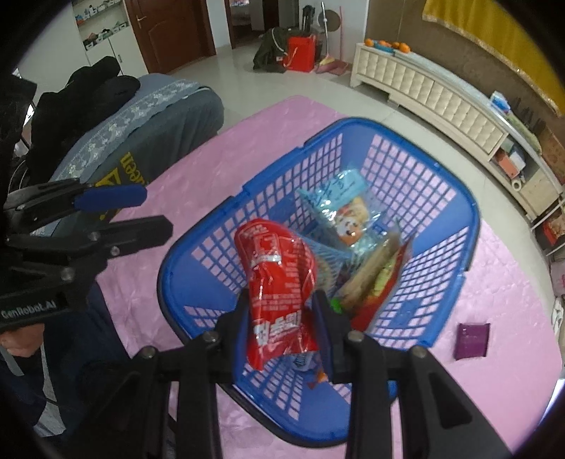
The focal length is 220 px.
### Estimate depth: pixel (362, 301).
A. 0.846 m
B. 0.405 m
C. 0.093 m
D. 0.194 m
D

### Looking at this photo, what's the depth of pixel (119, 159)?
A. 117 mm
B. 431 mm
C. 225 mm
B

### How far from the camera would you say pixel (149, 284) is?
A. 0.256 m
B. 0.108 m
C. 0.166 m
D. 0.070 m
A

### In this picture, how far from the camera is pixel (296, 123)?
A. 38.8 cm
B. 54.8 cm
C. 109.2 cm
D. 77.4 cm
A

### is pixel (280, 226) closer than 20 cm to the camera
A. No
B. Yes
B

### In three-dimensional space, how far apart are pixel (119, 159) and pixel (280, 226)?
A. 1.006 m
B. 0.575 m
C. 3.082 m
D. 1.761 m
B

